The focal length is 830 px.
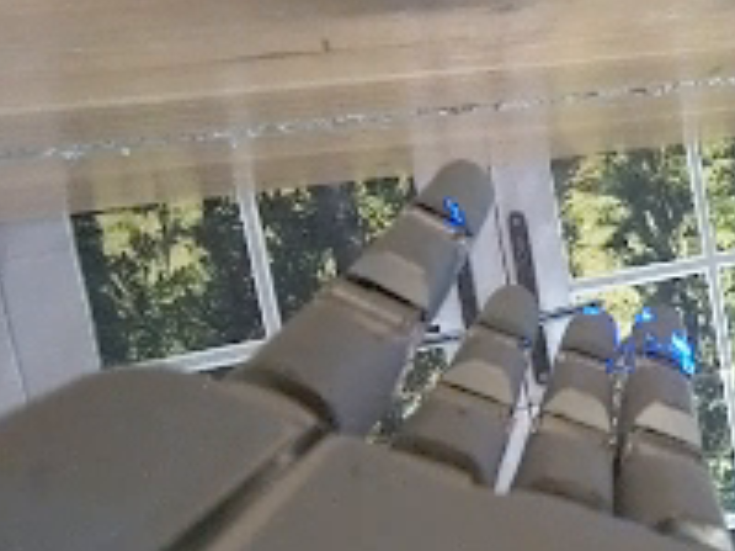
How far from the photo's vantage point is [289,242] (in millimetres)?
663

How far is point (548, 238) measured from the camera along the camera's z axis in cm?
62.5

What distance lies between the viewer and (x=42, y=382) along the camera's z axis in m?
0.703

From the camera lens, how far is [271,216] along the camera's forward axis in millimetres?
665

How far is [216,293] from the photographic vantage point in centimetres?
67.5

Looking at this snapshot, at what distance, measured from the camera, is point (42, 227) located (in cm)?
69.3
